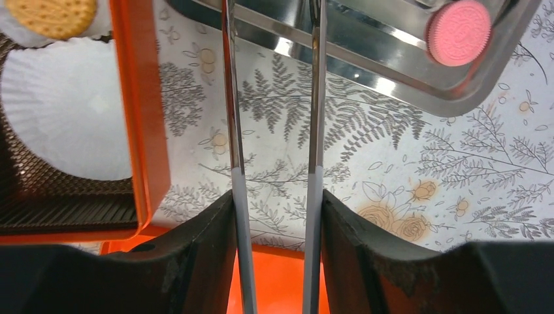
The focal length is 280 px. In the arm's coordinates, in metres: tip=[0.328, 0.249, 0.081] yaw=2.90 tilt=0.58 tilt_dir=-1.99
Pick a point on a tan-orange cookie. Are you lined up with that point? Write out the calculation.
Tan-orange cookie: pixel (58, 19)
Going straight down, the gripper lands at: (268, 154)
Error right in the picture ~ -0.123 m
Error up in the picture ~ 0.093 m
Picture right, in the arm's axes = (cos(yaw), sin(yaw)) = (cos(2.90), sin(2.90)) = (-0.971, 0.239)
Picture up, in the arm's axes = (-sin(yaw), cos(yaw)) = (-0.239, -0.971)
Move = error right * picture right + error up * picture up = -0.123 * (-0.971, 0.239) + 0.093 * (-0.239, -0.971) = (0.097, -0.120) m
New position = tip + move = (0.328, 0.249) + (0.097, -0.120) = (0.425, 0.129) m
Length of the move = sqrt(0.097**2 + (-0.120)**2) = 0.154 m
Lined up (within 0.02 m)? 0.154 >= 0.02, so no
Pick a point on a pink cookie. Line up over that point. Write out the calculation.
Pink cookie: pixel (458, 34)
Going straight down, the gripper lands at: (268, 154)
Error right in the picture ~ 0.139 m
Error up in the picture ~ 0.087 m
Picture right, in the arm's axes = (cos(yaw), sin(yaw)) = (cos(2.90), sin(2.90)) = (-0.971, 0.239)
Picture up, in the arm's axes = (-sin(yaw), cos(yaw)) = (-0.239, -0.971)
Move = error right * picture right + error up * picture up = 0.139 * (-0.971, 0.239) + 0.087 * (-0.239, -0.971) = (-0.156, -0.051) m
New position = tip + move = (0.328, 0.249) + (-0.156, -0.051) = (0.172, 0.198) m
Length of the move = sqrt((-0.156)**2 + (-0.051)**2) = 0.164 m
Lined up to begin with (within 0.02 m)? 0.164 >= 0.02, so no
